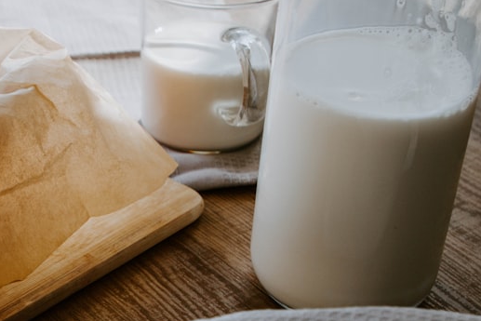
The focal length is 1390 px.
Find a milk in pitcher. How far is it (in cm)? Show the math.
Position in the image: (360, 167)
Edge pixels: (318, 306), (399, 27)
Size in pixels = sqrt((399 - 318)**2 + (306 - 27)**2) = 291 px
True size ~ 11.8 cm
Distance = focal length * true size / size in pixels = 1390 * 11.8 / 291 = 56.4 cm
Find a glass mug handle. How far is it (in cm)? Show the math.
Position in the image: (250, 75)
Edge pixels: (248, 124), (249, 28)
Size in pixels = sqrt((249 - 248)**2 + (124 - 28)**2) = 96 px
True size ~ 4.5 cm
Distance = focal length * true size / size in pixels = 1390 * 4.5 / 96 = 65.2 cm
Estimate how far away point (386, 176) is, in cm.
55.5
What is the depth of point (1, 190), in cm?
60.3
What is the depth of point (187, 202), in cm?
66.6
